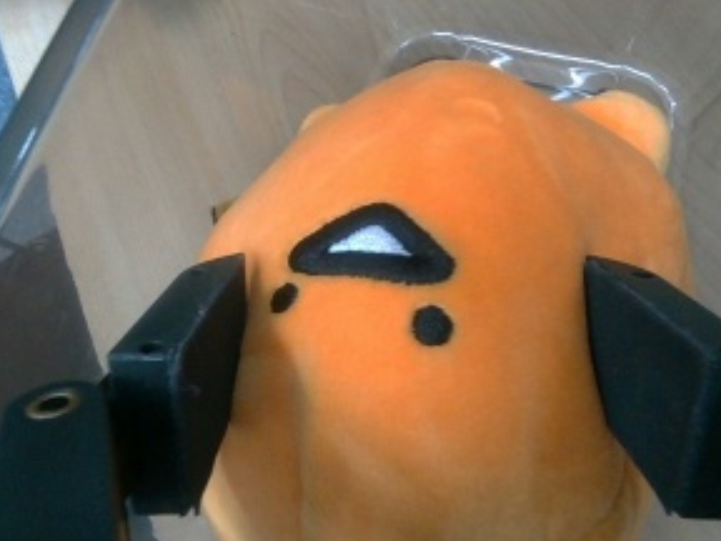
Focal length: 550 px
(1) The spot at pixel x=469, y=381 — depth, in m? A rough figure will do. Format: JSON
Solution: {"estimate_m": 0.08}
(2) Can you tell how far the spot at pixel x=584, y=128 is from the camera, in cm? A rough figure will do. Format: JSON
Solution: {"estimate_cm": 10}
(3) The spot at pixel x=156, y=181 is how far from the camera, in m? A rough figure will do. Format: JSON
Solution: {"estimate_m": 0.25}
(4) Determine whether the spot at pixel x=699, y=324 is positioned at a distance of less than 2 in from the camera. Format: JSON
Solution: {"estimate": false}
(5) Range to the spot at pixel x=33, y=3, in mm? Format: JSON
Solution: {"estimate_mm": 289}
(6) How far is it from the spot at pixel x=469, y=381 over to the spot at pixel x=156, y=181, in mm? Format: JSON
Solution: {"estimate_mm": 207}
